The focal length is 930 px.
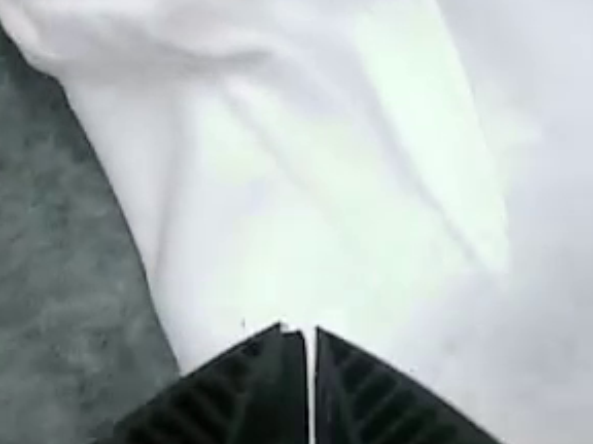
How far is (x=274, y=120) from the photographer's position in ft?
0.665

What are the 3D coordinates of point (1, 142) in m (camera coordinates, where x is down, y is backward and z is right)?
(-0.017, -0.204, -0.062)

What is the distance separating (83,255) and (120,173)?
0.074 ft

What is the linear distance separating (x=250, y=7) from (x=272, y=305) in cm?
6.6

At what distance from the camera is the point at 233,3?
190 mm

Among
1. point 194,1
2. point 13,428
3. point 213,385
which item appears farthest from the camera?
point 13,428

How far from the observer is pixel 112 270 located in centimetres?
21.7

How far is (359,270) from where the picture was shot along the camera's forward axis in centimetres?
21.0

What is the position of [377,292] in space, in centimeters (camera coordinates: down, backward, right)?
(1.6, -21.2, 1.8)

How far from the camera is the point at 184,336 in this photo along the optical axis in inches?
8.61

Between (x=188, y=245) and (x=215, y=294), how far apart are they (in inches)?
0.51

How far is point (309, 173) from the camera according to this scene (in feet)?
0.675

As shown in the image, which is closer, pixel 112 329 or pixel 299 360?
pixel 299 360

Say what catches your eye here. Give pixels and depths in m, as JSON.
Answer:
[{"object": "shirt", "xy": [338, 97], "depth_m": 0.200}]

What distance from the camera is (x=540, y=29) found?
198mm

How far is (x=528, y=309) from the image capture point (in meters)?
0.222

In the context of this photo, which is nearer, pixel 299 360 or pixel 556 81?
pixel 299 360

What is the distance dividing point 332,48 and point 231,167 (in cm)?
3.4
